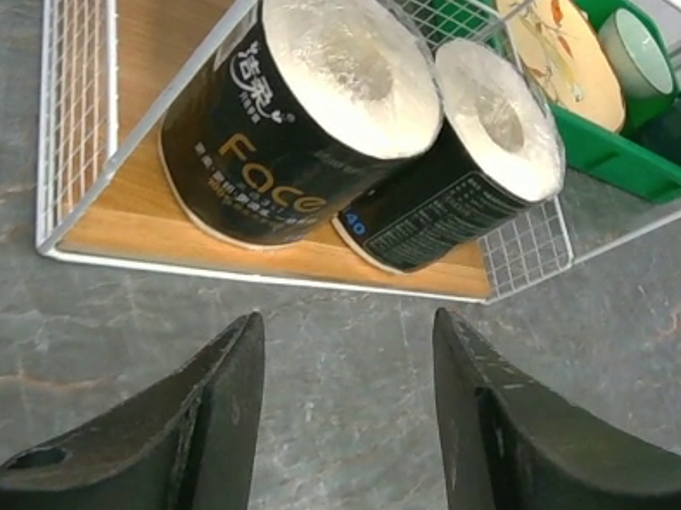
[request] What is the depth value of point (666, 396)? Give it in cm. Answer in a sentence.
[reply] In this image, the depth of point (666, 396) is roughly 60.1 centimeters.
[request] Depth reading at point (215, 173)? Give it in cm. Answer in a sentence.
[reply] From the lens, point (215, 173) is about 31.1 centimeters away.
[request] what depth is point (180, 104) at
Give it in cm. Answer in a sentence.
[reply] The image puts point (180, 104) at a depth of 32.3 centimeters.
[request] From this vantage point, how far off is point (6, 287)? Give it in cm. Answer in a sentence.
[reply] The estimated depth of point (6, 287) from the camera is 28.4 centimeters.
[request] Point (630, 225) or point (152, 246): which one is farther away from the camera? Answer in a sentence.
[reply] Of point (630, 225) and point (152, 246), the more remote from the camera is point (630, 225).
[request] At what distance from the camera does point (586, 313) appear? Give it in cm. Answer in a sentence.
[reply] The z-distance from the camera to point (586, 313) is 56.8 centimeters.
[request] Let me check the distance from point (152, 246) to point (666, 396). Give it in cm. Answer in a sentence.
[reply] The real-world distance between point (152, 246) and point (666, 396) is approximately 49.1 centimeters.
